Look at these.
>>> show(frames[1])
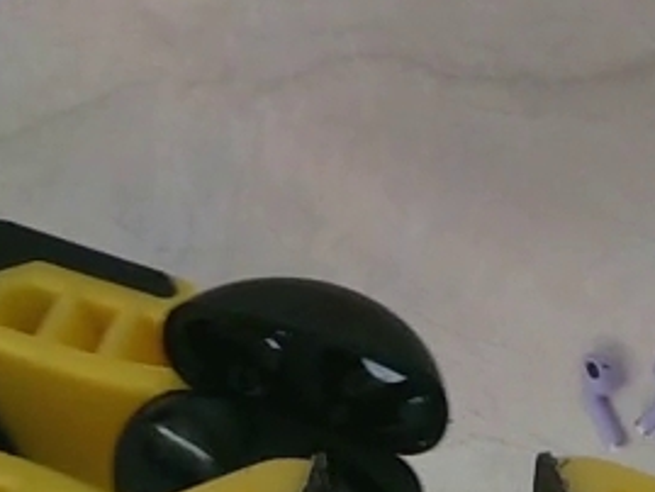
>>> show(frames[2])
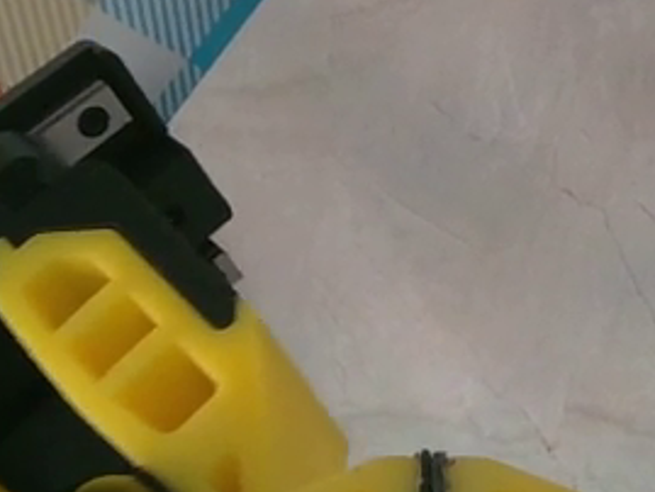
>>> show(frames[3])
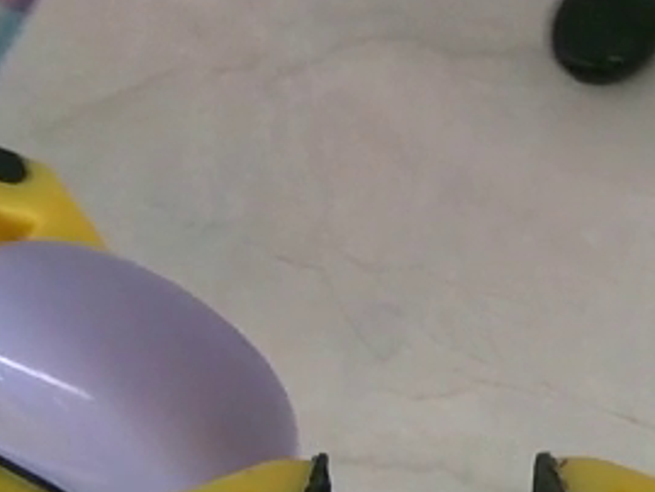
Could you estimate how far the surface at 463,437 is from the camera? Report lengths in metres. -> 0.375 metres
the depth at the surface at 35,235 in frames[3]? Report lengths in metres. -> 0.141 metres
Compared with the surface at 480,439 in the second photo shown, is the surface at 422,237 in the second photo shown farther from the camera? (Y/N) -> Y
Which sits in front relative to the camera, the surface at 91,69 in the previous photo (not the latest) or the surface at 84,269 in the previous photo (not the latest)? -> the surface at 84,269 in the previous photo (not the latest)
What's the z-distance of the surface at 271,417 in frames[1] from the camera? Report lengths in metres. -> 0.152 metres
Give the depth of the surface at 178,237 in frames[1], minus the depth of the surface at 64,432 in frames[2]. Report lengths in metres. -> 0.308 metres
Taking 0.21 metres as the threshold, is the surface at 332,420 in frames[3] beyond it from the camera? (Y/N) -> Y
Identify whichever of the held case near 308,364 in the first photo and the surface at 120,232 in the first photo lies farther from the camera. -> the surface at 120,232 in the first photo
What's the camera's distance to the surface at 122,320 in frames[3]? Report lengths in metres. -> 0.109 metres
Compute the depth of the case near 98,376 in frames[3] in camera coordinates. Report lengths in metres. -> 0.107 metres
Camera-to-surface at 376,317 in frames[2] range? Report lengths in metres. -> 0.489 metres
